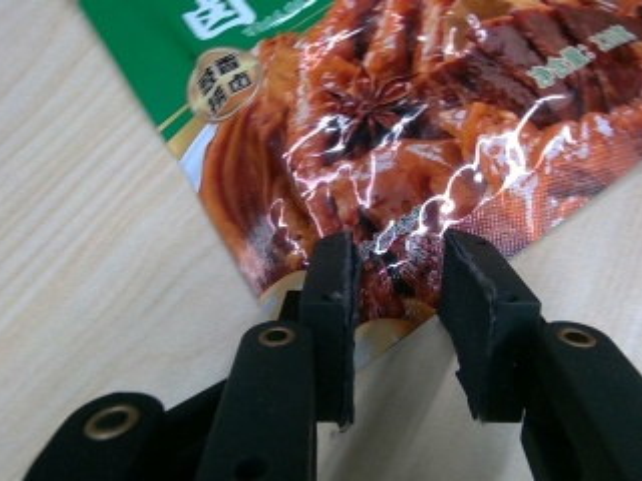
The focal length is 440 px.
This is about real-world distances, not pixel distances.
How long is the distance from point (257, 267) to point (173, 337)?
2.8cm

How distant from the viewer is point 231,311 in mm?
116

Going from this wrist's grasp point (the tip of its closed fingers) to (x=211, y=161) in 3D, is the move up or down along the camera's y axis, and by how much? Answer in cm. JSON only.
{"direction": "up", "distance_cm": 3.1}

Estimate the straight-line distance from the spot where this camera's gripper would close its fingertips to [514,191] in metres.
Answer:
0.038

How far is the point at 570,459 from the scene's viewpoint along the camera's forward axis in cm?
5.9

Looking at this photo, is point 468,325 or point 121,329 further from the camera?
point 121,329

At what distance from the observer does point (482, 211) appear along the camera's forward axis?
0.097 m

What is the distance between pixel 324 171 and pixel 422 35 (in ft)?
0.182

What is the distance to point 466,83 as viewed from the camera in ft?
0.407

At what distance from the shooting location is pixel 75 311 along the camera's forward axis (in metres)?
0.122

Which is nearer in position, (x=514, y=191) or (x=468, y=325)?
(x=468, y=325)

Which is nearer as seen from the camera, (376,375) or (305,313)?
(305,313)

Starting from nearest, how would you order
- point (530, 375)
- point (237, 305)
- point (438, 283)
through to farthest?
1. point (530, 375)
2. point (438, 283)
3. point (237, 305)

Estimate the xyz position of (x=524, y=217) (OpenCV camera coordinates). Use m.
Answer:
(0.054, -0.006, 0.112)

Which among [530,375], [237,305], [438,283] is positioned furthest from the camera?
[237,305]

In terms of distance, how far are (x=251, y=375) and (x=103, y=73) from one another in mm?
137

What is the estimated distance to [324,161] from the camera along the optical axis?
0.123 metres

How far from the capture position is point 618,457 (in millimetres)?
43

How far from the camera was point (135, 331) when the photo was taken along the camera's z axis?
0.118 m

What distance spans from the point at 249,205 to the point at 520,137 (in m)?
0.078

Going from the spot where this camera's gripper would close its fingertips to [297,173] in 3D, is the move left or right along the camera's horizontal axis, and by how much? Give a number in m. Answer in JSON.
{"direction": "left", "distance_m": 0.026}

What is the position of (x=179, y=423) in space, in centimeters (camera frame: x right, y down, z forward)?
(-2.0, 2.6, 6.4)

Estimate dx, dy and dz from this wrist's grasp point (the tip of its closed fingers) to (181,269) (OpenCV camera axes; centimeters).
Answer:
(-5.8, 0.0, 1.1)

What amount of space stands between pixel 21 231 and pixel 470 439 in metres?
0.136

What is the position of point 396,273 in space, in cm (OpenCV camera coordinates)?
(1.7, 0.7, 9.5)

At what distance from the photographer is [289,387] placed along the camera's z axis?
59 millimetres

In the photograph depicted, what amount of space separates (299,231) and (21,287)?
7.9cm
